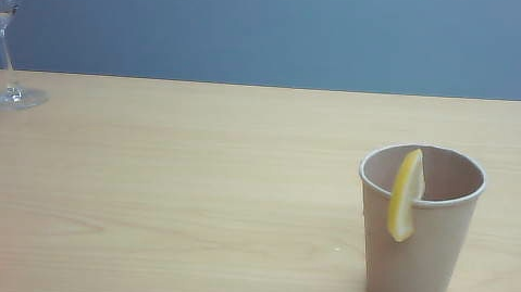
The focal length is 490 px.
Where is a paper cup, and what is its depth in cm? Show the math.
Pixel: (420, 230)
Edge pixels: (364, 233), (468, 227)
Size in pixels = √((468 - 364)² + (233 - 227)²) = 104 px
Actual size ≈ 6.0 cm
Depth = focal length × actual size / size in pixels = 490 × 6.0 / 104 = 28.3 cm
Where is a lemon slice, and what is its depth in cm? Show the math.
Pixel: (405, 195)
Edge pixels: (396, 241), (417, 149)
Size in pixels = √((417 - 396)² + (241 - 149)²) = 94 px
Actual size ≈ 4.8 cm
Depth = focal length × actual size / size in pixels = 490 × 4.8 / 94 = 25.0 cm
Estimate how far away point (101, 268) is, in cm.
35.0
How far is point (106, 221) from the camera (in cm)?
40.1
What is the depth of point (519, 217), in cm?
42.3
